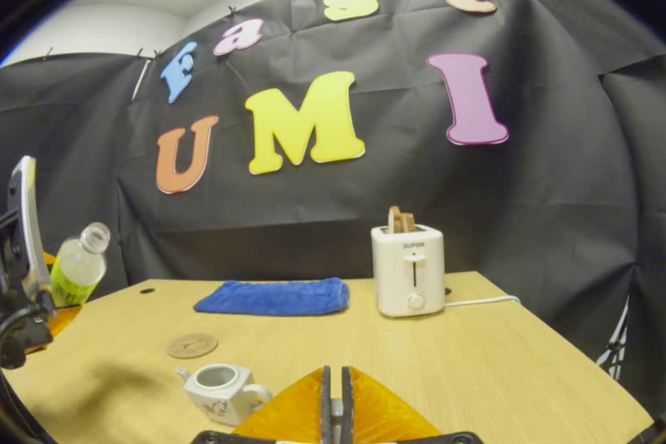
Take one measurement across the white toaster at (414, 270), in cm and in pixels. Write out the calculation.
True size ≈ 12.5 cm
Opposite edges: (373, 272), (443, 269)
Size in pixels = √((443 − 373)² + (272 − 269)²) = 70 px
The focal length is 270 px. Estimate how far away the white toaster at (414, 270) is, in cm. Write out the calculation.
Depth = focal length × true size ÷ size in pixels = 270 × 12.5 ÷ 70 = 48.2 cm
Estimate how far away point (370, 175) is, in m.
0.678
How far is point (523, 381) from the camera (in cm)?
22.7
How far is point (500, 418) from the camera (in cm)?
18.1
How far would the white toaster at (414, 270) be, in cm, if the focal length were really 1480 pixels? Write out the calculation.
Depth = focal length × true size ÷ size in pixels = 1480 × 12.5 ÷ 70 = 264.3 cm
